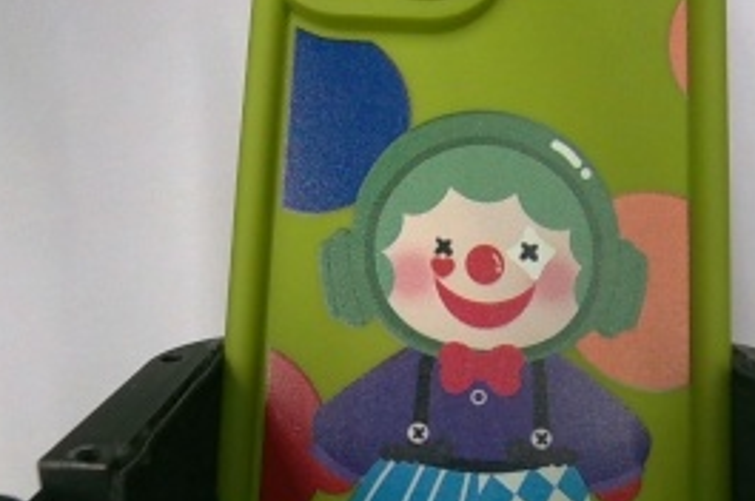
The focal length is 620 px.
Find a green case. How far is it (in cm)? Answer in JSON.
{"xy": [477, 482], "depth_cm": 7.9}
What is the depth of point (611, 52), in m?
0.086
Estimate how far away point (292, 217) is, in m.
0.083
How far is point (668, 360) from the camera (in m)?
0.081
